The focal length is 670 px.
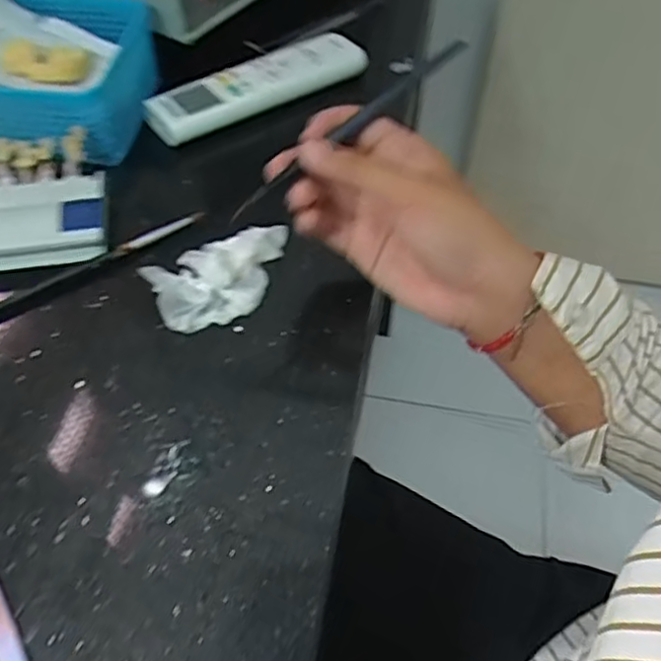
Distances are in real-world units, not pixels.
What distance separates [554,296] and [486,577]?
0.811ft

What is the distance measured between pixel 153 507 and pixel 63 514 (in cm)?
3.8

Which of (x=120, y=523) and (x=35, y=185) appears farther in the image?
(x=35, y=185)

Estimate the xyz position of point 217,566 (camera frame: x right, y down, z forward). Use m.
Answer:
(-0.047, 0.097, 0.274)

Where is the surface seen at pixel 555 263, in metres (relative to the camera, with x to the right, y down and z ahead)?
(0.107, -0.032, 0.317)

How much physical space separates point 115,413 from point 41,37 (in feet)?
1.03

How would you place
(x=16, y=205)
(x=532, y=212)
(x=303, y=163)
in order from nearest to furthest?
(x=303, y=163) < (x=16, y=205) < (x=532, y=212)

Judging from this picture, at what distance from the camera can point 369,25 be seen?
24.45 inches

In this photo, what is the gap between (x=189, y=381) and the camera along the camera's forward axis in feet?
1.08

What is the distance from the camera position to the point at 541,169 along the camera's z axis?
3.882 ft

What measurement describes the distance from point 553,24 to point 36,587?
2.672ft

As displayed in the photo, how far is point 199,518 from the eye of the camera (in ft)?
0.94

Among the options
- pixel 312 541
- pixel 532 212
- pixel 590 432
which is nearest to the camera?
pixel 312 541

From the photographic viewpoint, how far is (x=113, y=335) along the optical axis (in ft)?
1.13

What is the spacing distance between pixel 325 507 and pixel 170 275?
15.7 cm

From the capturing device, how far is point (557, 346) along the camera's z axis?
323mm

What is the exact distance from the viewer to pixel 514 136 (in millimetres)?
1104

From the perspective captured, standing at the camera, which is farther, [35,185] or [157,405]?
[35,185]

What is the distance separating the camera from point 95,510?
0.944 feet

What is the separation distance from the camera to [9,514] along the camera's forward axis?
0.939ft

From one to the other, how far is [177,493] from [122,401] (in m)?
0.06

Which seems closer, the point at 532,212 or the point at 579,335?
the point at 579,335

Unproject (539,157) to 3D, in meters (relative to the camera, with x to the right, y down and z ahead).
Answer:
(0.360, -0.299, 1.149)
